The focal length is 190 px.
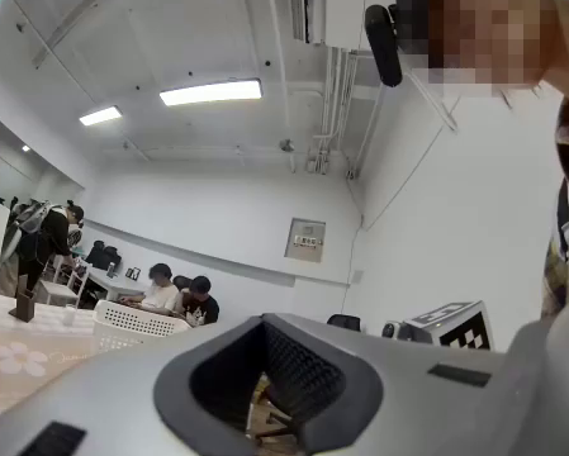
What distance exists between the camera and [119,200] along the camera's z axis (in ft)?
9.107

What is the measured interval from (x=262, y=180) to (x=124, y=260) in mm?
2628

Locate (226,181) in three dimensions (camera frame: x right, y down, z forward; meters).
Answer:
(-0.872, -0.705, 2.739)

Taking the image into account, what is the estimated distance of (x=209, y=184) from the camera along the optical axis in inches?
108.02

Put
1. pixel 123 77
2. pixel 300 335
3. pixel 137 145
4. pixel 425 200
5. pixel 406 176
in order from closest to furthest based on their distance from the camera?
pixel 300 335, pixel 425 200, pixel 406 176, pixel 123 77, pixel 137 145

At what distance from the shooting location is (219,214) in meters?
2.562

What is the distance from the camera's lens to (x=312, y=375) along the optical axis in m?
0.070

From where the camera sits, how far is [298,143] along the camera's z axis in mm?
2465

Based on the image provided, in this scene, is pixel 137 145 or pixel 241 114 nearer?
pixel 241 114

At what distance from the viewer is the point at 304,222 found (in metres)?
2.466

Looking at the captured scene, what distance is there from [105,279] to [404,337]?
8.642ft

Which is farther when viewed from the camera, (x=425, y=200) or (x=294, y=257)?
(x=294, y=257)

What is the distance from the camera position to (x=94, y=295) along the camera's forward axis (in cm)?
209.9

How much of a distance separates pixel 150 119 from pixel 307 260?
3.225m

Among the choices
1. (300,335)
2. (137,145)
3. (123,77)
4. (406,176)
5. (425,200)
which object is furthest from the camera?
(137,145)

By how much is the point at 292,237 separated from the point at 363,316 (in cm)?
119.9

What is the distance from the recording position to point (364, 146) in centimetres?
220.4

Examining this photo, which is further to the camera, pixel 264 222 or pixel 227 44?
pixel 264 222

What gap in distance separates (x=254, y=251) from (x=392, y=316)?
1651mm

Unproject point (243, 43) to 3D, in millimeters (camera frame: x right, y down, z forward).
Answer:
(-348, -1865, 1421)

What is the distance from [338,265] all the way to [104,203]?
4.315 m

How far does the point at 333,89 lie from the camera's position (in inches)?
65.17

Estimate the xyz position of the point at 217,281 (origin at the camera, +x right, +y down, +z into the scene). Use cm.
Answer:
(-85.4, 70.8, 232.2)
